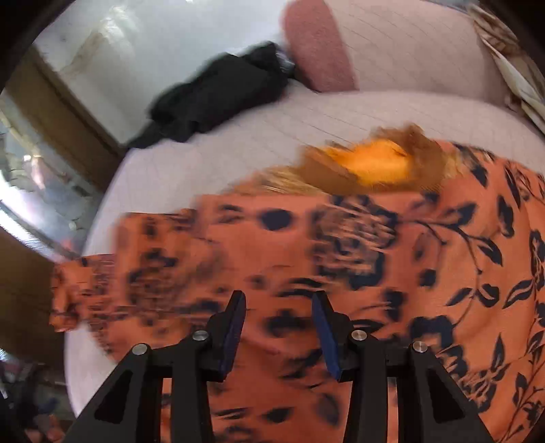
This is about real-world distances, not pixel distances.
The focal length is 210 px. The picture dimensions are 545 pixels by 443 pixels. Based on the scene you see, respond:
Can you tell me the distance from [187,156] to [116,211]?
5.78 inches

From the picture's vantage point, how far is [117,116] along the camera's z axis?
1.938 ft

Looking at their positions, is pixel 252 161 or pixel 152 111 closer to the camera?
pixel 252 161

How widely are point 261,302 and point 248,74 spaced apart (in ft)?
0.99

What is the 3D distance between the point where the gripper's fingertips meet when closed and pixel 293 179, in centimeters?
9.2

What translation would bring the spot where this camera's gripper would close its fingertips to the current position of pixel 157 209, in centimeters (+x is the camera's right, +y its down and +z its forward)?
(-13.2, -7.0, 7.5)

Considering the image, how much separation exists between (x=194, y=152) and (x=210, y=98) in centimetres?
9.2

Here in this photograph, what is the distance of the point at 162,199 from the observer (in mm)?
210

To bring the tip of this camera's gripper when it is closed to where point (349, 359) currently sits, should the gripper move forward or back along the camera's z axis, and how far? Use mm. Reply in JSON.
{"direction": "back", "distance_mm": 68}

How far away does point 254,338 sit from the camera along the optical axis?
10.9cm

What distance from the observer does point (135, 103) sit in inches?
21.82

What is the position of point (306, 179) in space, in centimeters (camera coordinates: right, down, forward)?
(2.5, -4.8, 16.1)

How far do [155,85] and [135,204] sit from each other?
2.052 ft

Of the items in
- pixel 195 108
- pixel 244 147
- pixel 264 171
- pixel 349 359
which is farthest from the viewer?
pixel 195 108

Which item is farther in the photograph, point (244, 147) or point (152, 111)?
point (152, 111)

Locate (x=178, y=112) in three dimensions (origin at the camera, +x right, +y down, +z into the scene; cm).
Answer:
(-14.6, -19.2, 24.7)

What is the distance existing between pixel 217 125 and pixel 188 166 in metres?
0.08

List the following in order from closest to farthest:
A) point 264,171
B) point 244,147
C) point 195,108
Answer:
1. point 264,171
2. point 244,147
3. point 195,108

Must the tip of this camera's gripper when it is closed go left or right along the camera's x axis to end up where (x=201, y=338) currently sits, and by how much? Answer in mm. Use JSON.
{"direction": "left", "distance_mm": 28}

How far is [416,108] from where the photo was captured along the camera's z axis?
163mm

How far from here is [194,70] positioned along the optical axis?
472mm

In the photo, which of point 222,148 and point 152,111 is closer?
point 222,148

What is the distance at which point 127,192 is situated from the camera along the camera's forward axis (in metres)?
0.26

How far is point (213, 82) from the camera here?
8.96 inches

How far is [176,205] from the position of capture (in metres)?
0.19

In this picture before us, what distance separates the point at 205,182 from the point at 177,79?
24.87 inches

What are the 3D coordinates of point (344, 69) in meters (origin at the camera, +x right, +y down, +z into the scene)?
(0.107, -0.266, 0.232)
